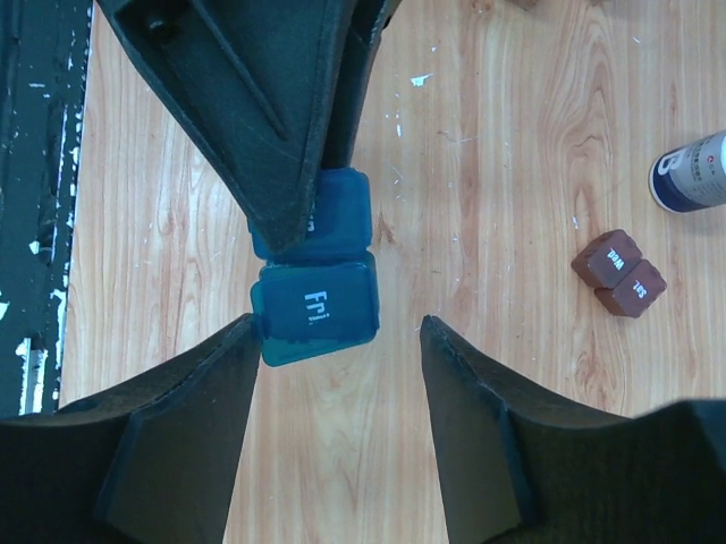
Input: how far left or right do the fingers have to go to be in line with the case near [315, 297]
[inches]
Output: left: 0.3 inches
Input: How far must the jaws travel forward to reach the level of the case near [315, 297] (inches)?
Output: ~0.2 inches
